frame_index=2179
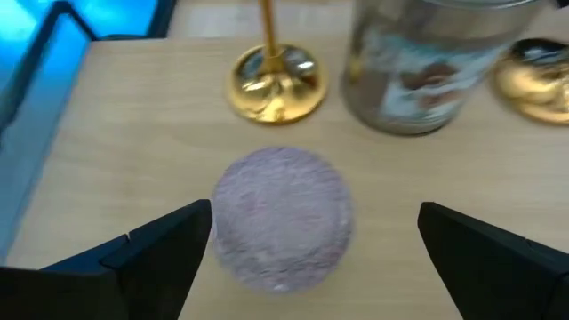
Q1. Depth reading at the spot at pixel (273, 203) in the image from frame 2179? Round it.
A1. 12 centimetres

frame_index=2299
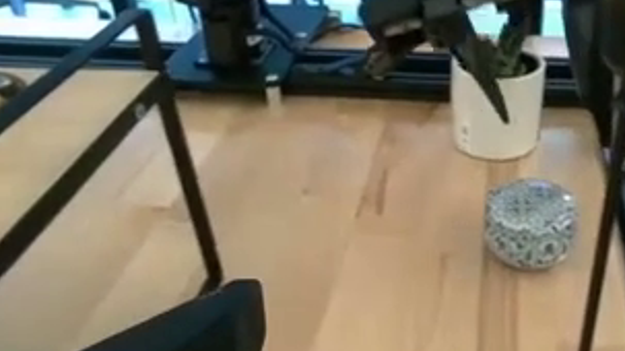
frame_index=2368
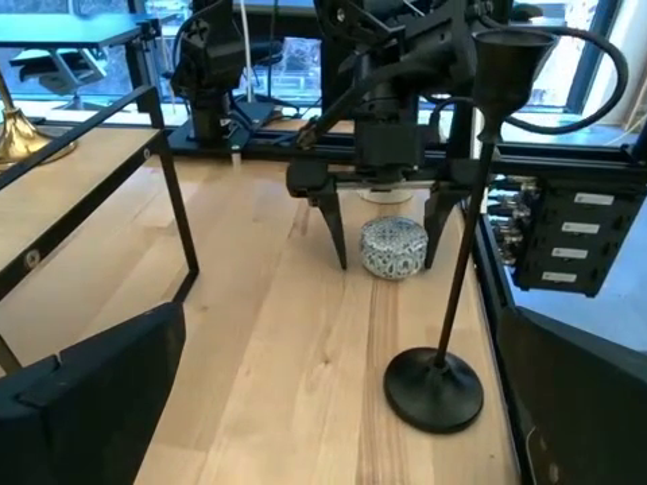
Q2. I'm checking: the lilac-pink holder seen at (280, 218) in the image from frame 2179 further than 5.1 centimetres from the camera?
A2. Yes

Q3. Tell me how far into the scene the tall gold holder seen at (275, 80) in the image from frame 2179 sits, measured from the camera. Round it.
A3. 18 centimetres

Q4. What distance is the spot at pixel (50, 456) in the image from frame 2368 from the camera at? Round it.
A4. 6 centimetres

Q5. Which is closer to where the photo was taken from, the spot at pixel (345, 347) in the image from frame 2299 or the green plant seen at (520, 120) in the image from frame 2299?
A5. The spot at pixel (345, 347) in the image from frame 2299

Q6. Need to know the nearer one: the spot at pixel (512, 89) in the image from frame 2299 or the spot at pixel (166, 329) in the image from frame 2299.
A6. The spot at pixel (166, 329) in the image from frame 2299

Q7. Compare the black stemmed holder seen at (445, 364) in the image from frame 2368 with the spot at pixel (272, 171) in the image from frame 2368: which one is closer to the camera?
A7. The black stemmed holder seen at (445, 364) in the image from frame 2368

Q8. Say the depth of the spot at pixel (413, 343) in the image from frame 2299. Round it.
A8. 39 centimetres

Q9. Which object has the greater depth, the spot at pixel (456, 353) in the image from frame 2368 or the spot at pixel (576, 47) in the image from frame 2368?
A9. The spot at pixel (576, 47) in the image from frame 2368

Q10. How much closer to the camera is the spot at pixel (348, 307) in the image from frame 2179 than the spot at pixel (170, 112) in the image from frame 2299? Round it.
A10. 25 centimetres

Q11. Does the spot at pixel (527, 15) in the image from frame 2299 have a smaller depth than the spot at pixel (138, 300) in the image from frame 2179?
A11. No

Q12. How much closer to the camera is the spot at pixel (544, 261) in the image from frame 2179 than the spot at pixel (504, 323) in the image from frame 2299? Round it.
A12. 33 centimetres

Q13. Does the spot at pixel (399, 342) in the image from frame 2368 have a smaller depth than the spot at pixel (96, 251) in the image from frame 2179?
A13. No

